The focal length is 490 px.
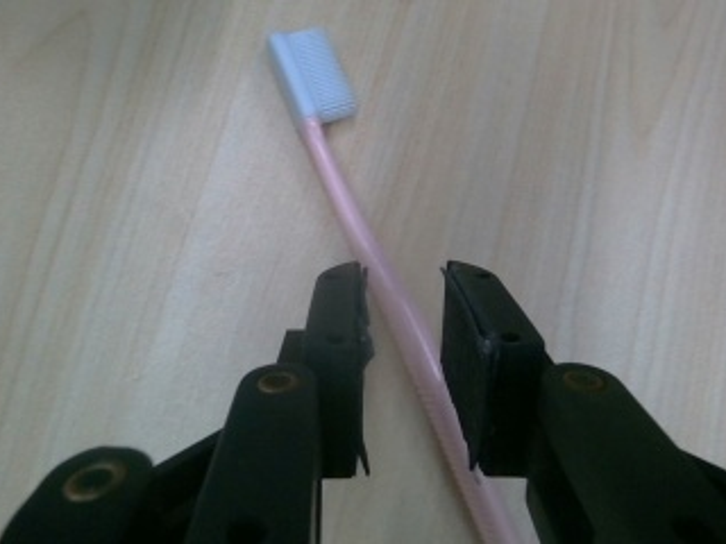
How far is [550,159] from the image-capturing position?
5.75 inches

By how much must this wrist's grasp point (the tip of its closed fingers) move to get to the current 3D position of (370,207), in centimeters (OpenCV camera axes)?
(-0.6, -2.6, 2.5)

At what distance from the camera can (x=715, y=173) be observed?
151 millimetres

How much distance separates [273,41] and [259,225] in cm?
5.3

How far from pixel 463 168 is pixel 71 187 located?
108 mm

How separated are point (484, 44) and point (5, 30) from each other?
0.14 meters

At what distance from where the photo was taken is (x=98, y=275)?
12.8cm

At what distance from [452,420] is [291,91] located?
0.327 ft

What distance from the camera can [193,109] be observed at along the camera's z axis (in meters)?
0.14

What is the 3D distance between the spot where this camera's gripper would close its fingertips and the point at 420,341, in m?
0.02

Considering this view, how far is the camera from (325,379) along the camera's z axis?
0.246 ft

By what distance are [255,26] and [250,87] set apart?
19 mm

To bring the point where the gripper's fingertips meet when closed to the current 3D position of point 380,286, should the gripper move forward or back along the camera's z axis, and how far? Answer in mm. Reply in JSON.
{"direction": "forward", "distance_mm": 20}

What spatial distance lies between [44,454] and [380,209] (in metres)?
0.11

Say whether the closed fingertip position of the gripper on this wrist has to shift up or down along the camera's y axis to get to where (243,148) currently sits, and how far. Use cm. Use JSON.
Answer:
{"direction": "up", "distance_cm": 4.2}

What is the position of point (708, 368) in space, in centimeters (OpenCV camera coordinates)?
(10.0, 2.8, 14.2)

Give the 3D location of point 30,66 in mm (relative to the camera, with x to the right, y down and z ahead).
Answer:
(-92, -57, 134)

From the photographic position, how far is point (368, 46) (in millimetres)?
145

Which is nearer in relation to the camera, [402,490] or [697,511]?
[697,511]

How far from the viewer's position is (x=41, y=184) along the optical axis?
0.13 m

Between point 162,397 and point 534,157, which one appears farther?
point 534,157

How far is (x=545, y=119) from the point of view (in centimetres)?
14.8

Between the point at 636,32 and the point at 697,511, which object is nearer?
the point at 697,511

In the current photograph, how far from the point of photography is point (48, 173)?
130mm

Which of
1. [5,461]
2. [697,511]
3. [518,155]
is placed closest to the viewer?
[697,511]

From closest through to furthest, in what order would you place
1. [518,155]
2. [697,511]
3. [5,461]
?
[697,511] → [5,461] → [518,155]

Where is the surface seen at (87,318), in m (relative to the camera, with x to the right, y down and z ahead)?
(-0.071, 0.012, 0.126)
